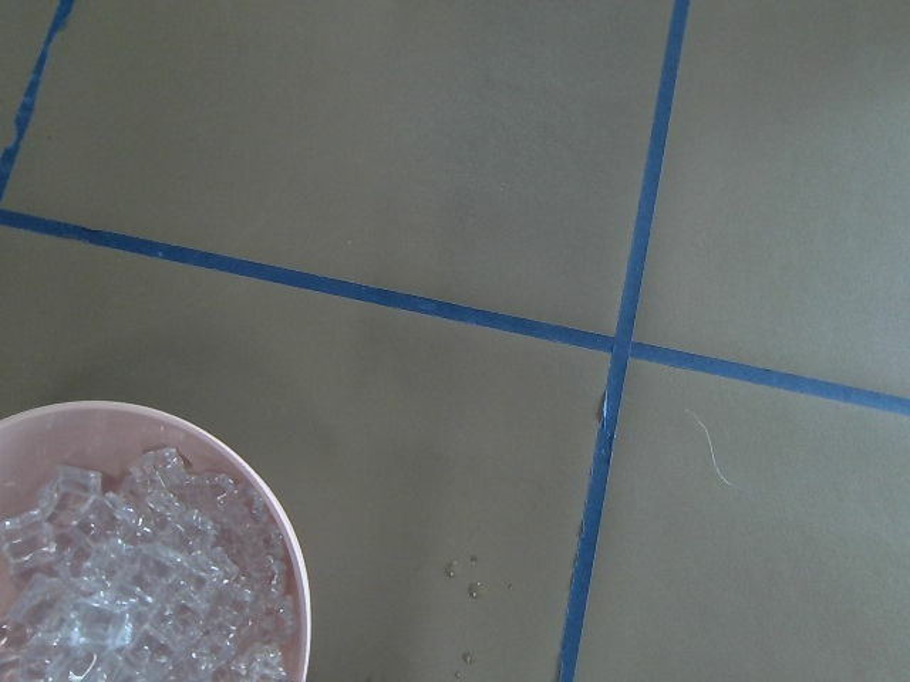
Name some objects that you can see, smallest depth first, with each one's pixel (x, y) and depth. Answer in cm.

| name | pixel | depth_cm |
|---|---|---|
| clear ice cube | [100, 621] | 30.4 |
| clear ice cube | [150, 655] | 31.6 |
| clear ice cube | [107, 570] | 32.5 |
| clear ice cube | [43, 607] | 32.5 |
| clear ice cube | [157, 566] | 32.8 |
| pink bowl | [104, 436] | 33.2 |
| clear ice cube | [27, 542] | 34.0 |
| clear ice cube | [98, 522] | 34.0 |
| clear ice cube | [67, 496] | 34.5 |
| clear ice cube | [164, 468] | 34.6 |

